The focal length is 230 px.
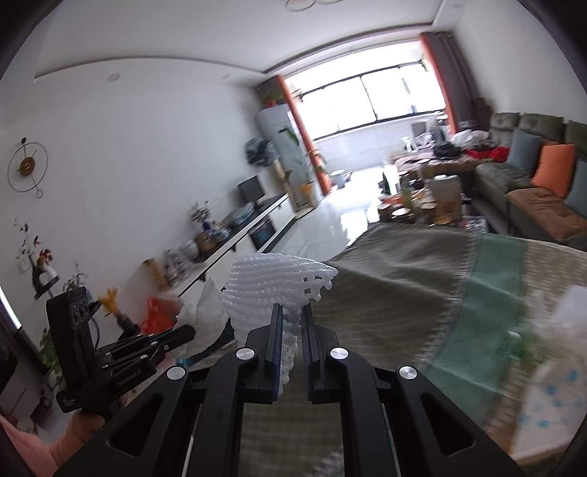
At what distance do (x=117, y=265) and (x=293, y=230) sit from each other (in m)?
2.017

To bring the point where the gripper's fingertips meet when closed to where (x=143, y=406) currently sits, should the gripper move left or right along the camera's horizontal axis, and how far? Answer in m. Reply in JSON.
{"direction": "left", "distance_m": 0.047}

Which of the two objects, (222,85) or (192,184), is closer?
(192,184)

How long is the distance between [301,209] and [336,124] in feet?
7.956

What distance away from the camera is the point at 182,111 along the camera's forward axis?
1953 mm

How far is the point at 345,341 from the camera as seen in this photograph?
0.754 ft

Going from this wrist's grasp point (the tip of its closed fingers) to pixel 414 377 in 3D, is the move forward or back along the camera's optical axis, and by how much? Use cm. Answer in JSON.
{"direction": "back", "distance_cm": 6.9}

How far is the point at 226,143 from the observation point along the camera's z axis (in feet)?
8.320

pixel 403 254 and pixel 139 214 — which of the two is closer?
pixel 403 254

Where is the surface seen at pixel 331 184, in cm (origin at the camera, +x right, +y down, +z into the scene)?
(72.4, -122.0, 386.7)

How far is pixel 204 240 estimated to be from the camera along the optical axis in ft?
6.314

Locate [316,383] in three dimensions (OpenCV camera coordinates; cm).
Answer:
(0.9, 4.4, 6.7)

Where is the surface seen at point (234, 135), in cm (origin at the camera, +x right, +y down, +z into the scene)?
(-74.5, -158.4, 268.0)

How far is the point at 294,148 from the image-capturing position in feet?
10.070

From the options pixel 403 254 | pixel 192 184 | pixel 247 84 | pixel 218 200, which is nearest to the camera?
pixel 403 254

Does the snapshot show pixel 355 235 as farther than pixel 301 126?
No

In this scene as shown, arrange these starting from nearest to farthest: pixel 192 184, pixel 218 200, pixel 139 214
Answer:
1. pixel 139 214
2. pixel 192 184
3. pixel 218 200

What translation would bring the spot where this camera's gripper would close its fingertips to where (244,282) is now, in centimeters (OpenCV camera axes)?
(-3.5, -1.5, 3.4)

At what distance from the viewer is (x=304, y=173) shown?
10.527 feet

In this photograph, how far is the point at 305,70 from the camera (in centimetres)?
284.7

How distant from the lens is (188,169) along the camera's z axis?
6.632 feet

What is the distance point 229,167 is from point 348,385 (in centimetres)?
281.4

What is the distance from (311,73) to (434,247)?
4.440m

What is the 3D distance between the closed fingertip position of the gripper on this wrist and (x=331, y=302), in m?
0.180

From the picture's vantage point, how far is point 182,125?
1.960m

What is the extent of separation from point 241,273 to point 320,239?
2178 mm

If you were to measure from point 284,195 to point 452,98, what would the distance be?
2.963 metres
